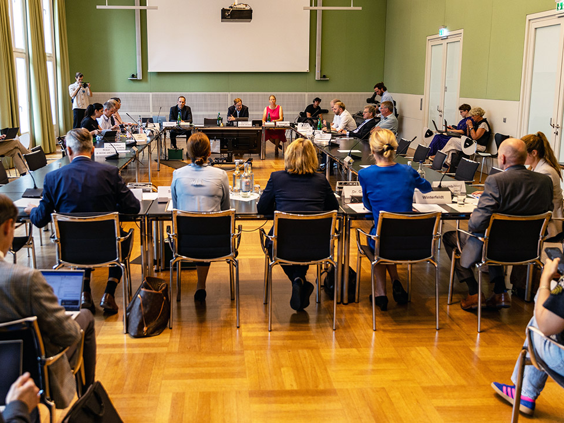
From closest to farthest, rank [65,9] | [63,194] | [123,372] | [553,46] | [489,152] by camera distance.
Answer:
[123,372], [63,194], [553,46], [489,152], [65,9]

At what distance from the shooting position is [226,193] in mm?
4255

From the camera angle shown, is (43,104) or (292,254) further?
(43,104)

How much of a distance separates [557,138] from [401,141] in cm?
227

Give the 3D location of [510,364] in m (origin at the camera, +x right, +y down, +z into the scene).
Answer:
(1.32, 0.89, 3.53)

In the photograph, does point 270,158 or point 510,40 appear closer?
point 510,40

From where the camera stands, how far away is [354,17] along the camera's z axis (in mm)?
15566

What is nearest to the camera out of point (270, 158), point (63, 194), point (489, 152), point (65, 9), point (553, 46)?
point (63, 194)

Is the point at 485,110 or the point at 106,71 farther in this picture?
the point at 106,71

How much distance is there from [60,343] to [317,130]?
344 inches

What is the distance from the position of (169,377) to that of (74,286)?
0.96 metres

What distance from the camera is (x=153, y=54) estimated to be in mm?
14872

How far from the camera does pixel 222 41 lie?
15.0 m

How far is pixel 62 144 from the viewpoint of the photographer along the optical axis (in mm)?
6573

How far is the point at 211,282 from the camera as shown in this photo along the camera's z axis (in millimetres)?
4794

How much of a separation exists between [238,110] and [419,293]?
848cm

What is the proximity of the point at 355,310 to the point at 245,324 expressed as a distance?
2.78 feet

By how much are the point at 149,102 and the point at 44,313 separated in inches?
544

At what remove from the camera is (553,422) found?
289 centimetres

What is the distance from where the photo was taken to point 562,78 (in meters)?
8.45

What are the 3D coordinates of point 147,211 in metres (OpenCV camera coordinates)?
(-0.95, 0.00, 4.15)

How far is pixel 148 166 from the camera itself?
1104 cm

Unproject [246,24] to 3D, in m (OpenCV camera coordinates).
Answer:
(-0.90, -4.67, 14.89)
